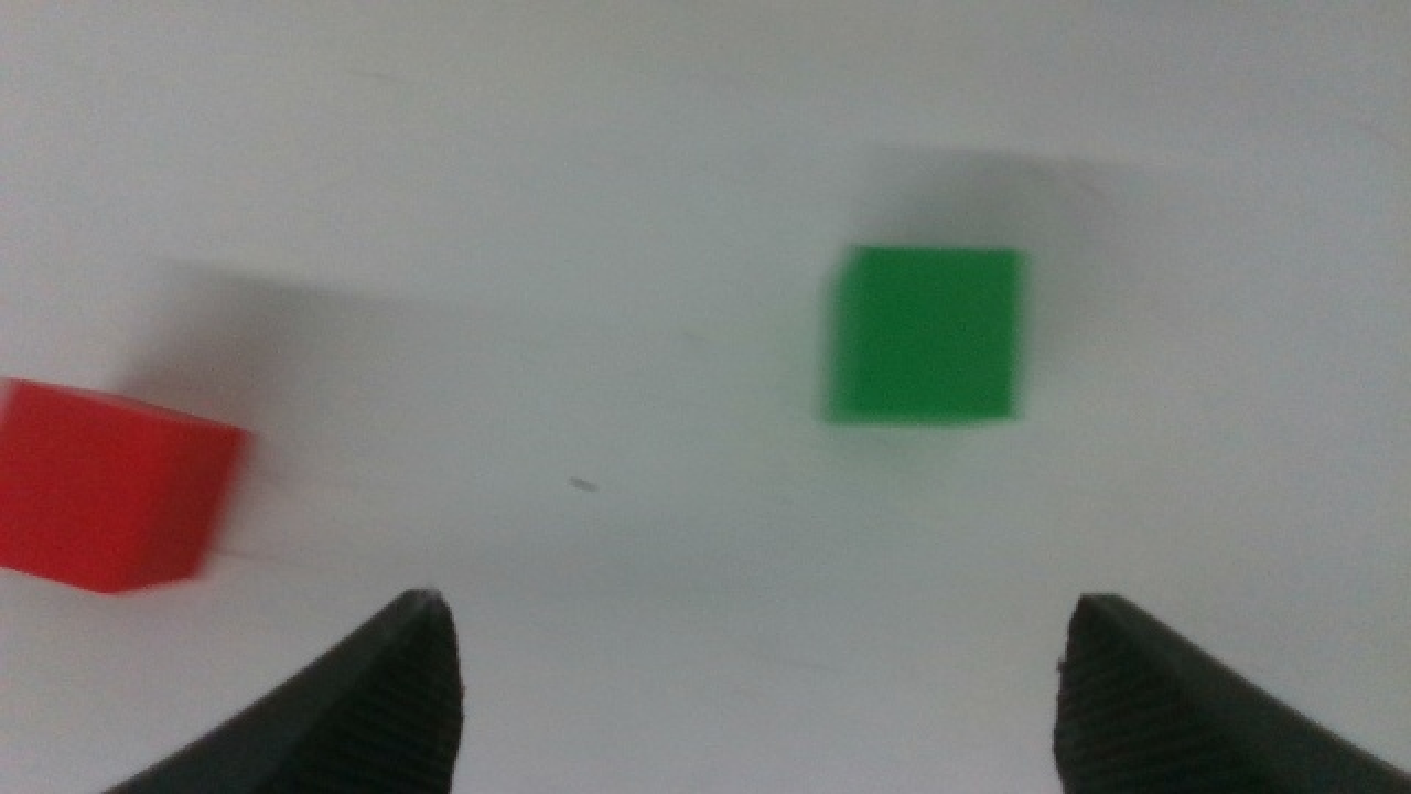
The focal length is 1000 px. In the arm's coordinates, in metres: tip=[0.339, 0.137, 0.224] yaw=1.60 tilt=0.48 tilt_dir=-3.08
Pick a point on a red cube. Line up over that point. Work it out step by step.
Red cube: pixel (111, 486)
Spot straight below the gripper: (734, 574)
Error right in the image ≈ -0.168 m
Error up in the image ≈ 0.025 m
Image right, in the arm's axes = (cos(yaw), sin(yaw)) = (cos(1.60), sin(1.60)) = (-0.029, 1.000)
Image up, in the arm's axes = (-sin(yaw), cos(yaw)) = (-1.000, -0.029)
Move = error right * image right + error up * image up = -0.168 * (-0.029, 1.000) + 0.025 * (-1.000, -0.029) = (-0.020, -0.169) m
Target = tip + move = (0.339, 0.137) + (-0.020, -0.169) = (0.319, -0.032) m
Length of the move = sqrt((-0.020)^2 + (-0.169)^2) = 0.170 m
Lined up before the move (within 0.02 m)? 0.170 >= 0.02, so no
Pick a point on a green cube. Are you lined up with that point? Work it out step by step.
Green cube: pixel (927, 331)
Spot straight below the gripper: (734, 574)
Error right in the image ≈ 0.055 m
Error up in the image ≈ 0.073 m
Image right, in the arm's axes = (cos(yaw), sin(yaw)) = (cos(1.60), sin(1.60)) = (-0.029, 1.000)
Image up, in the arm's axes = (-sin(yaw), cos(yaw)) = (-1.000, -0.029)
Move = error right * image right + error up * image up = 0.055 * (-0.029, 1.000) + 0.073 * (-1.000, -0.029) = (-0.075, 0.053) m
Target = tip + move = (0.339, 0.137) + (-0.075, 0.053) = (0.264, 0.190) m
Length of the move = sqrt((-0.075)^2 + 0.053^2) = 0.092 m
Lined up (within 0.02 m)? 0.092 >= 0.02, so no
